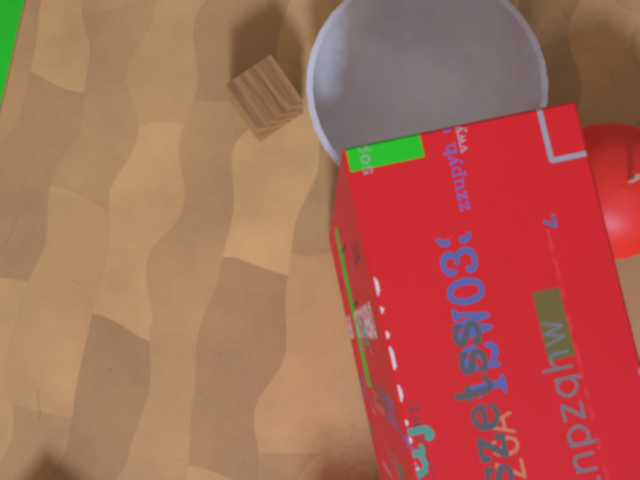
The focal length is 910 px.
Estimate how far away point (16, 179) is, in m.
0.457
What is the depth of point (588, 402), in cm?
23.4
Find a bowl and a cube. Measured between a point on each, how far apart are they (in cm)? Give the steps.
Bowl: pixel (419, 68), depth ~ 46.0 cm
Cube: pixel (264, 98), depth ~ 43.5 cm
Difference in the image plane ~ 8.0 cm
Depth difference = 46.0 - 43.5 = 2.5 cm
Straight-line distance = sqrt(difference in the image plane**2 + depth difference**2) = sqrt(8.0**2 + 2.5**2) = 8.4 cm
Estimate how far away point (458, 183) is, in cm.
24.0
